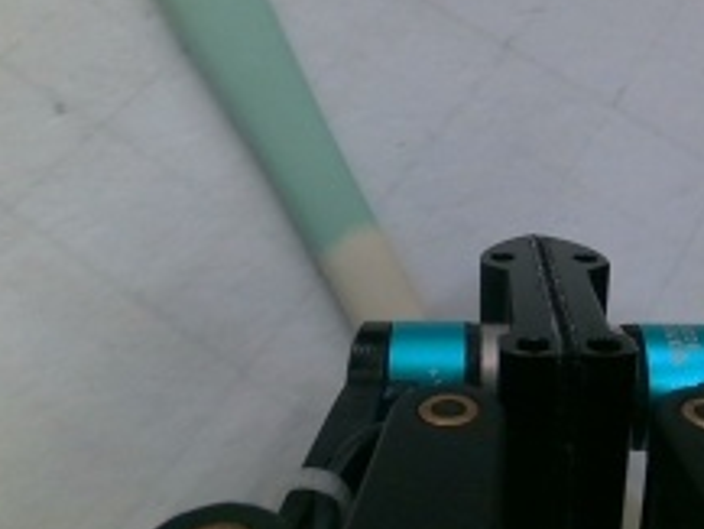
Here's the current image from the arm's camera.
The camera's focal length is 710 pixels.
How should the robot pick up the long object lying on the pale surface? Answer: Close the jaws gently across its narrow width.
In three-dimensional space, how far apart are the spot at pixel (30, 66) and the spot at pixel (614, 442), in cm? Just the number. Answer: 11.8
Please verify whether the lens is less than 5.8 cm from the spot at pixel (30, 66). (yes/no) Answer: no
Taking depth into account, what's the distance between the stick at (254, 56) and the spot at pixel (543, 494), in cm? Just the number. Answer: 9.4
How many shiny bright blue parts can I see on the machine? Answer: There are two shiny bright blue parts.
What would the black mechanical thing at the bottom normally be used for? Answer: It is a gripper, used for grasping and holding objects.
